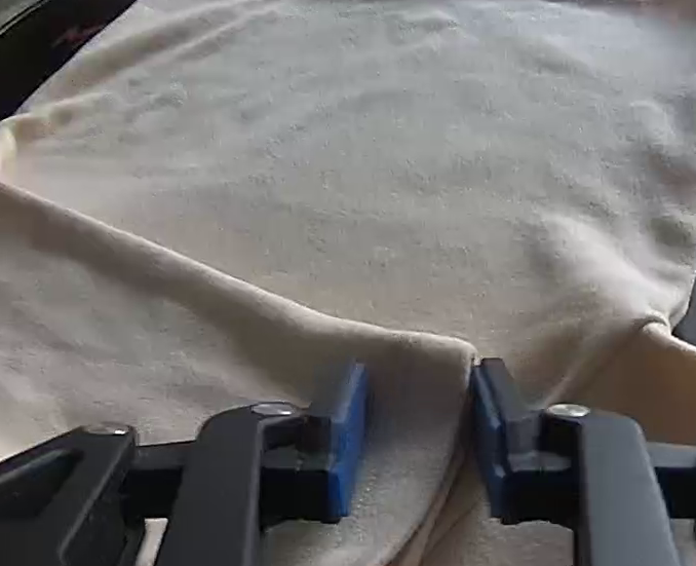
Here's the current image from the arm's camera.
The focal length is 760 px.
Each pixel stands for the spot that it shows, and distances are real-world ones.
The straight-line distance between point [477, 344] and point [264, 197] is 9.2 cm.
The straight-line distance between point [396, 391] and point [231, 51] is 21.5 cm.
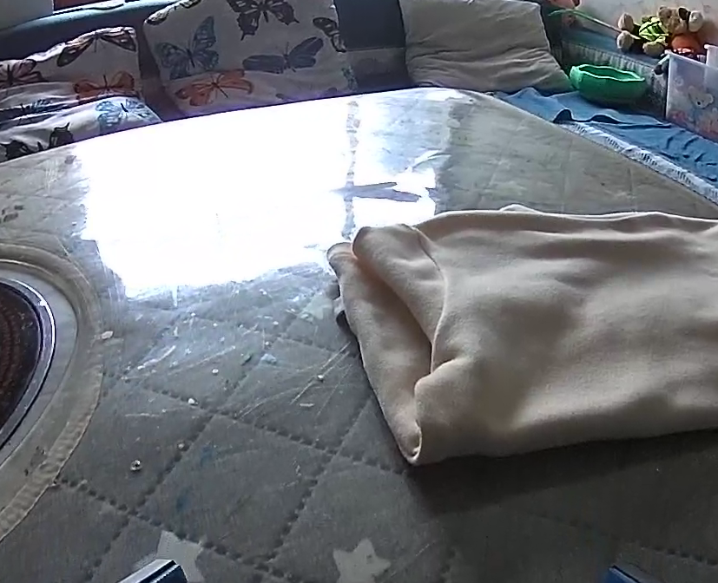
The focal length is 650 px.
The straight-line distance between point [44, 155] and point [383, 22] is 183.2 cm.
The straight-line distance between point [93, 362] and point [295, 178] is 23.5 cm.
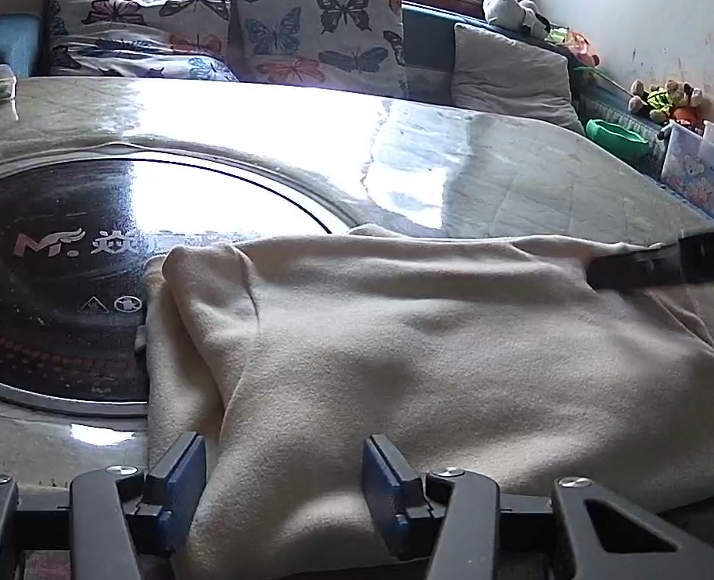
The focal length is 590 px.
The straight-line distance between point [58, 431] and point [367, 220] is 22.7 cm.
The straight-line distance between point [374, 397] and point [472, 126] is 52.3 cm.
